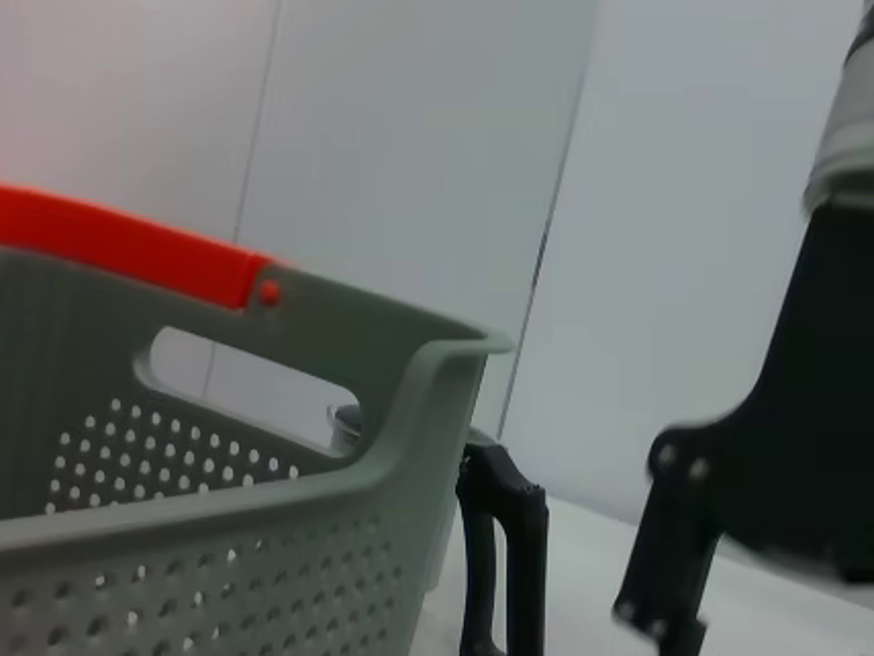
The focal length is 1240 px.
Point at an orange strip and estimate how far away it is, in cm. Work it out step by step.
Location: (211, 270)
Edges: (75, 262), (89, 202)
Apparent span = sqrt((89 - 75)^2 + (262 - 202)^2) = 62 px
True span: about 2.5 cm
Distance = focal length * true span / apparent span = 1240 * 2.5 / 62 = 50.0 cm
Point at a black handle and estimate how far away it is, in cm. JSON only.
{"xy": [497, 491], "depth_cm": 56.7}
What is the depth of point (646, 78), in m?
0.966
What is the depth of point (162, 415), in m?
0.497
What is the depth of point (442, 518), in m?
0.405
